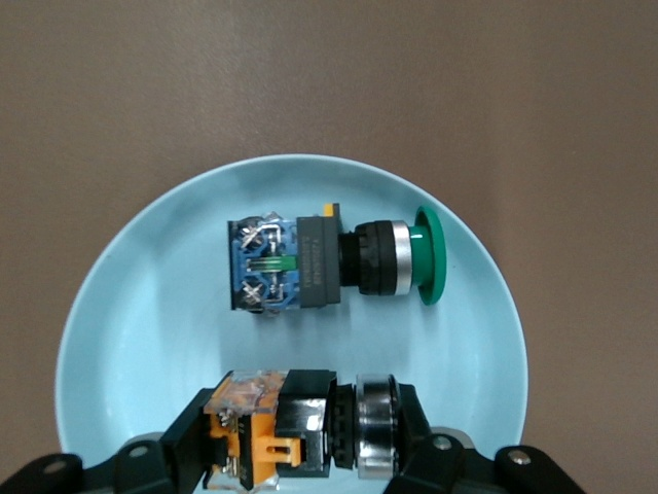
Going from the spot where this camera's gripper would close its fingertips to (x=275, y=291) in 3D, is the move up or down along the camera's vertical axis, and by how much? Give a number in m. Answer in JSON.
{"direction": "up", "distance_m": 0.048}

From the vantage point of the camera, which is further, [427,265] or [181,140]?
[181,140]

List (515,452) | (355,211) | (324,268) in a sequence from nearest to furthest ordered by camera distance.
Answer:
(515,452)
(324,268)
(355,211)

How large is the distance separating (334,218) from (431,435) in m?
0.08

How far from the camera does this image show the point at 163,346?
0.551 feet

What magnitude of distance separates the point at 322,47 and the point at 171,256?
110 mm

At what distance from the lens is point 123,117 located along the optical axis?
16.7cm

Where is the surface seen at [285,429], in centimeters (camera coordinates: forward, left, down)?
(12.7, 1.5, 5.7)

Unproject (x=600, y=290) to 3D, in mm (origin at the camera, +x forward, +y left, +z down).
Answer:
(180, -123, 18)

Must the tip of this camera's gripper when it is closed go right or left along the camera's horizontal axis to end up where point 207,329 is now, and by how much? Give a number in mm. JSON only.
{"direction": "left", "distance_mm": 43}

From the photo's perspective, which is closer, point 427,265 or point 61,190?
point 427,265

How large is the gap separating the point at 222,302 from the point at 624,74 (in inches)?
8.08

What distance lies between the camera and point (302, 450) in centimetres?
12.9

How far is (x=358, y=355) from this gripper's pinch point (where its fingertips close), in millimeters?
29

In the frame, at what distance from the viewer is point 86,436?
0.16 m

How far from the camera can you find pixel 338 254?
0.475ft

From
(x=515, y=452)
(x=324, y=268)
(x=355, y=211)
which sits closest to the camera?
(x=515, y=452)

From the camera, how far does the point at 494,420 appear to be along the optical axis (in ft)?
0.55

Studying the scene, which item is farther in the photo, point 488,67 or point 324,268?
point 488,67

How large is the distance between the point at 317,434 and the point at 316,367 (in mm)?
46

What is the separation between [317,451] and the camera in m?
0.13

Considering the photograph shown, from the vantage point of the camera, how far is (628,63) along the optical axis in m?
0.18

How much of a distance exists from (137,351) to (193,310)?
1.15 inches

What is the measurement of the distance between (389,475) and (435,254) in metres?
0.08

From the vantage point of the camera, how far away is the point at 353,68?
172mm

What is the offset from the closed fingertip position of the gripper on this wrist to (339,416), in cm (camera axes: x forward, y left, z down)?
(-3.1, -1.3, -0.7)

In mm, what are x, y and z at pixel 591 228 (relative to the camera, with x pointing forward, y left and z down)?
(179, -118, -10)
